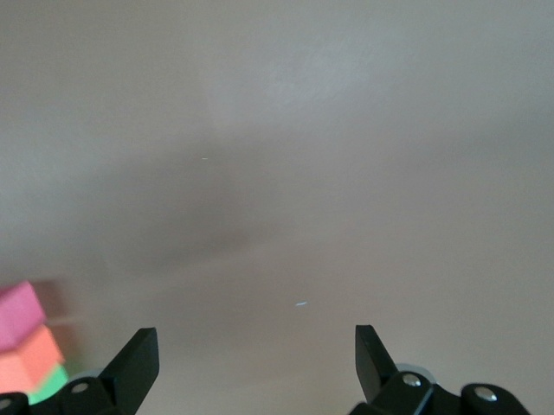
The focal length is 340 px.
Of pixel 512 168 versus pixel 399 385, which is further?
pixel 512 168

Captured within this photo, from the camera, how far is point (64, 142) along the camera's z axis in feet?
1.36

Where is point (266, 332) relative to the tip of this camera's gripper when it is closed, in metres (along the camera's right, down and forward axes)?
(-0.009, 0.127, 0.341)

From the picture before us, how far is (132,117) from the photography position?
0.41 m

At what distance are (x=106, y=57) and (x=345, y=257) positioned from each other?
398 millimetres

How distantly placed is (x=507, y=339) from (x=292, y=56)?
0.54 metres

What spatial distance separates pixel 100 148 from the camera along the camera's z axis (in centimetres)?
41.9

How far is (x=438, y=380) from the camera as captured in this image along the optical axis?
547 millimetres

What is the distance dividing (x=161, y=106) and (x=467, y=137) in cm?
39.6

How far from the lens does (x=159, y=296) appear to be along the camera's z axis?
47.9 centimetres

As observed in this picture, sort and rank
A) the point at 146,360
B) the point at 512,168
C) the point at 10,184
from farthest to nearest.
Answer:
1. the point at 512,168
2. the point at 10,184
3. the point at 146,360

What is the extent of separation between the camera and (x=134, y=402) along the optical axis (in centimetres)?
12.1

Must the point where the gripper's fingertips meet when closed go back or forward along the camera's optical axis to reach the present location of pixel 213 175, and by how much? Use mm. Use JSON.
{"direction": "forward", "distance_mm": 272}

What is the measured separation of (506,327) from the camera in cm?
52.5

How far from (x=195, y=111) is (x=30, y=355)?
39.6 centimetres

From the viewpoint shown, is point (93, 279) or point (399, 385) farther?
point (93, 279)

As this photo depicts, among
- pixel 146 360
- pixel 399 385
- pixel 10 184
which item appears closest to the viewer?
pixel 399 385

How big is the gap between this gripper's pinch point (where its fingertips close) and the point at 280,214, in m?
0.30

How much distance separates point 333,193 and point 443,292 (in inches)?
9.22

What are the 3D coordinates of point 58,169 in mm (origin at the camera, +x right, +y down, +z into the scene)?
(-281, -50, 423)

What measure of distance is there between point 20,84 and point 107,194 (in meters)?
0.16

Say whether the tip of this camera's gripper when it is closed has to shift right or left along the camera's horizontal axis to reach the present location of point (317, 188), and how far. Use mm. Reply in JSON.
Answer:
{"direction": "right", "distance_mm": 62}

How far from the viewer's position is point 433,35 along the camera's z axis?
0.40 meters

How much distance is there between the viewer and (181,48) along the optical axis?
39.3cm

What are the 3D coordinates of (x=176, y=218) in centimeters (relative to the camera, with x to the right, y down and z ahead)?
(-13.8, 1.3, 44.9)

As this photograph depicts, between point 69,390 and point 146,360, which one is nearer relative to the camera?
point 69,390

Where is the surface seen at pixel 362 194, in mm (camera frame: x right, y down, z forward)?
(112, -19, 454)
